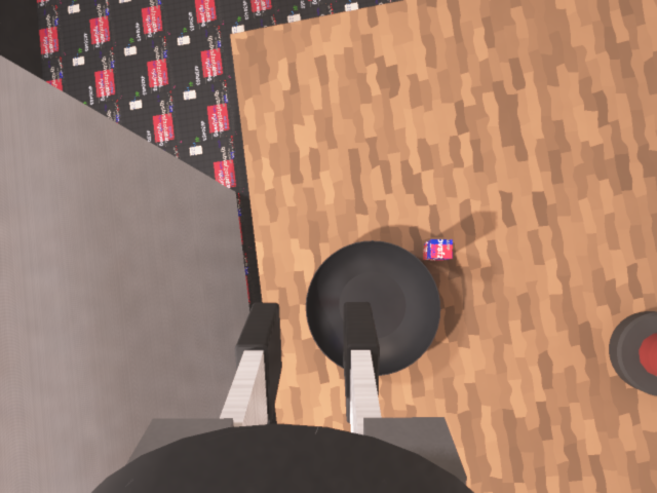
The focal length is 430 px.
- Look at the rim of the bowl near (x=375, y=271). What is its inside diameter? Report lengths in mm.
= 146
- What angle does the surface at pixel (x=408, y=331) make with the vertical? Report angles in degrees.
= 52
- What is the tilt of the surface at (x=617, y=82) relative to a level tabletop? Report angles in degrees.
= 0
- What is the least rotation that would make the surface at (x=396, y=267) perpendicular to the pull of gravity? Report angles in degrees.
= 40
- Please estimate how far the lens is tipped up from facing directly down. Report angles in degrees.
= 7
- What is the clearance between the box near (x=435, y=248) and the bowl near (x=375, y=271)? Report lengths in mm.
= 7
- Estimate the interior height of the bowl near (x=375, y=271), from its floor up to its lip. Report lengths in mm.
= 37
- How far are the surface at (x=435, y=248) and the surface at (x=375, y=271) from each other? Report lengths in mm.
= 95
